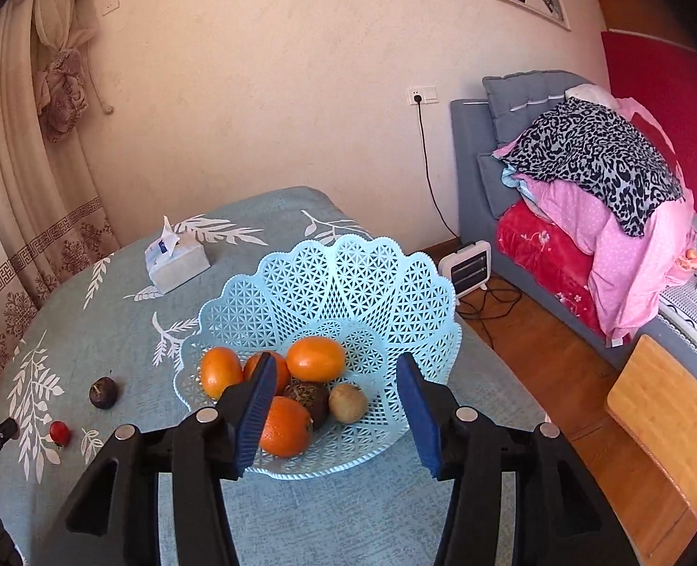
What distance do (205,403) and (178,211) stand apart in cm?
112.6

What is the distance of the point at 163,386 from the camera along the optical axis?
0.770ft

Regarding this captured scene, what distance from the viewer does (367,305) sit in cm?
26.2

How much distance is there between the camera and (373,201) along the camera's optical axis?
4.425 ft

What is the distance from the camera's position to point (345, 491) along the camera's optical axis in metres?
0.144

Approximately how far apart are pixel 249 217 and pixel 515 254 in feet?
3.834

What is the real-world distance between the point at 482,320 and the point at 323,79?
1.235 m

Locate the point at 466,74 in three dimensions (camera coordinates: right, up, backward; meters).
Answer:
(0.642, 1.104, -1.151)

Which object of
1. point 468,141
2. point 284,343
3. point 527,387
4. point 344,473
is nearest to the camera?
point 344,473

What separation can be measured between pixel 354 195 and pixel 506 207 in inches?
29.12

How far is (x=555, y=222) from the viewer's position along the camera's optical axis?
3.147 ft

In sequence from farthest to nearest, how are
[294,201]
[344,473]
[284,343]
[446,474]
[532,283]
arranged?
[532,283] > [294,201] > [284,343] > [344,473] > [446,474]

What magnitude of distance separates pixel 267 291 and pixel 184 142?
1.036 meters

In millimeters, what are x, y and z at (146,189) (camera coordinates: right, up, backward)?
(-828, 394, -945)

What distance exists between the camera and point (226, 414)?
0.075m

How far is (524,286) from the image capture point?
1203 millimetres

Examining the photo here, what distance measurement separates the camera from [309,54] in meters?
0.916

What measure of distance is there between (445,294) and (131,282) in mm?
515

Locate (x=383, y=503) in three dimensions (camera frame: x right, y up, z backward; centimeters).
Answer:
(2.2, -12.8, -13.2)

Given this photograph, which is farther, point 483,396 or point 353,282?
point 353,282

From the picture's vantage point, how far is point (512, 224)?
1.170m

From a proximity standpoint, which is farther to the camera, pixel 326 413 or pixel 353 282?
pixel 353 282

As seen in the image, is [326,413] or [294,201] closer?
[326,413]
